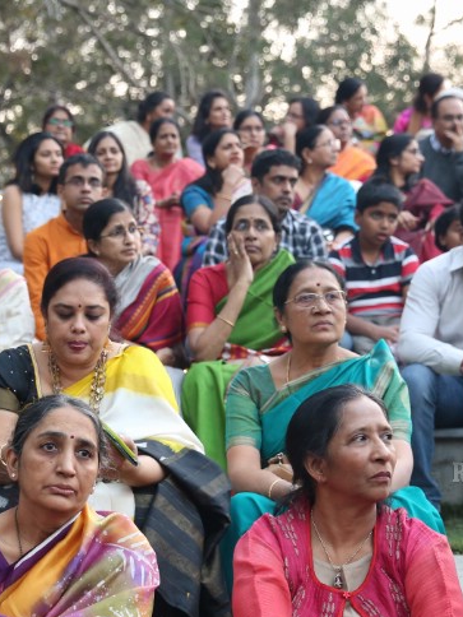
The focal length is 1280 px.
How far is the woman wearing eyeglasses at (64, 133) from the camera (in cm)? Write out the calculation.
Opposite edges: (53, 104), (68, 156)
Real size ≈ 40.0 cm
Apparent size = √((68 - 53)² + (156 - 104)²) = 54 px
Depth = focal length × real size / apparent size = 1280 × 40.0 / 54 = 948.1 cm
